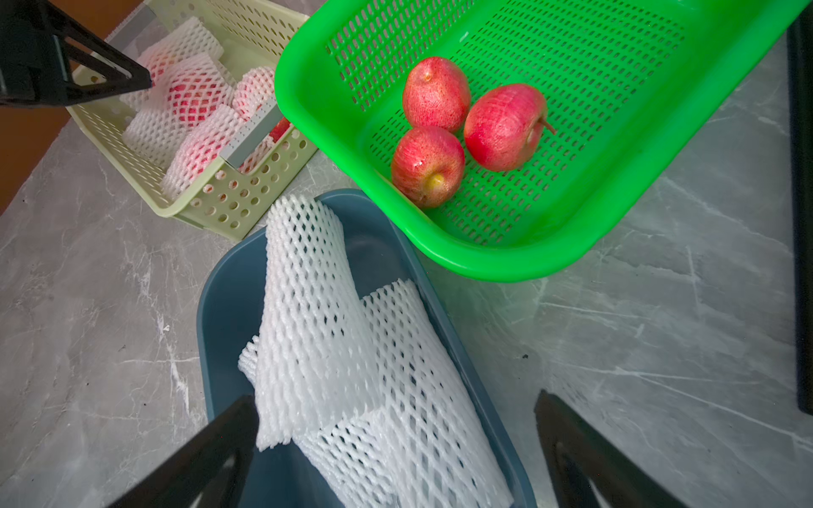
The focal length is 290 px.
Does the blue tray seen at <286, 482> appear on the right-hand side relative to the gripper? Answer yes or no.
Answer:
no
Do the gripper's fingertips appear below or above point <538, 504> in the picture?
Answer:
In the picture, the gripper's fingertips are above point <538, 504>.
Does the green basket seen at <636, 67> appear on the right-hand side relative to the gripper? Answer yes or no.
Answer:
yes
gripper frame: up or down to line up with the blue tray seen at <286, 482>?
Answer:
In the gripper's own frame, the vertical direction toward the blue tray seen at <286, 482> is down.
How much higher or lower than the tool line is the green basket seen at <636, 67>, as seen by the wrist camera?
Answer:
Relative to where the jaws point in the wrist view, the green basket seen at <636, 67> is 109 millimetres up.
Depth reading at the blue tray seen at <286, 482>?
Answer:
Relative to the camera, the blue tray seen at <286, 482> sits at a depth of 207 millimetres.
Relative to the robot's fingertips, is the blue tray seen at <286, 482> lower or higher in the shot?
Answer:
The blue tray seen at <286, 482> is lower in the shot.
